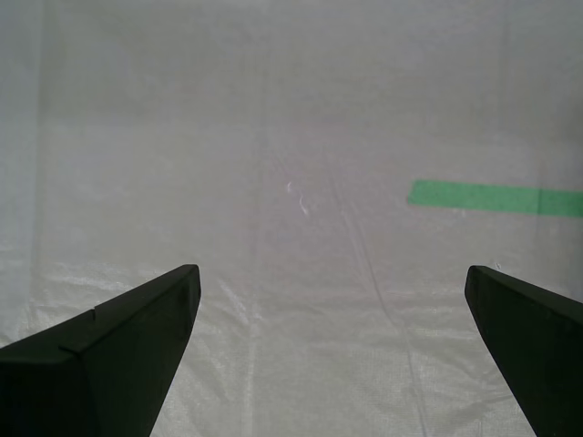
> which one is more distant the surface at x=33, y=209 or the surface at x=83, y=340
the surface at x=33, y=209
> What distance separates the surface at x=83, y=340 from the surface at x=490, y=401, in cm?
29.4cm
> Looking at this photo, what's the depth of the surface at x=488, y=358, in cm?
26.3cm
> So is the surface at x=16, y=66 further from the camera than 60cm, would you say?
no
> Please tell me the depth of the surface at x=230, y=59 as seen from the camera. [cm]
27.3cm
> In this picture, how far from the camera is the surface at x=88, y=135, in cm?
27.7cm
